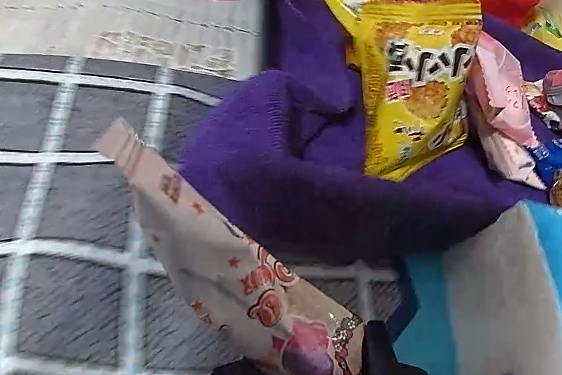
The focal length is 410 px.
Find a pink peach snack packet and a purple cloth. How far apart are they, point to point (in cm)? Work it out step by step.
Pink peach snack packet: at (304, 341), depth ≈ 9.8 cm
Purple cloth: at (278, 157), depth ≈ 12.7 cm
Gap in the image plane ≈ 5.1 cm
Depth gap = 12.7 − 9.8 = 2.9 cm
Total distance = √(gap in the image plane² + depth gap²) = √(5.1² + 2.9²) = 5.9 cm
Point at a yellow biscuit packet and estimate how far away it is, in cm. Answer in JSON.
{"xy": [411, 48], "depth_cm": 15.2}
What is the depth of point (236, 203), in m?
0.134
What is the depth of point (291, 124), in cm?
14.4
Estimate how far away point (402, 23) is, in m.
0.158
